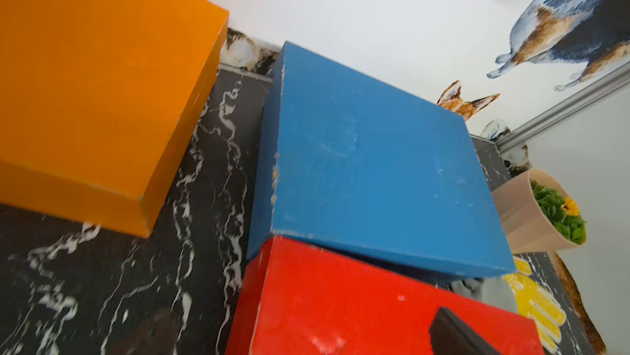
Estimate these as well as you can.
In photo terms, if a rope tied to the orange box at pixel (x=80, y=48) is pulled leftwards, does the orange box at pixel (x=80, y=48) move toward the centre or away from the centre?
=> away from the centre
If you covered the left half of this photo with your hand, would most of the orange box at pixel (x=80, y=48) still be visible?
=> no
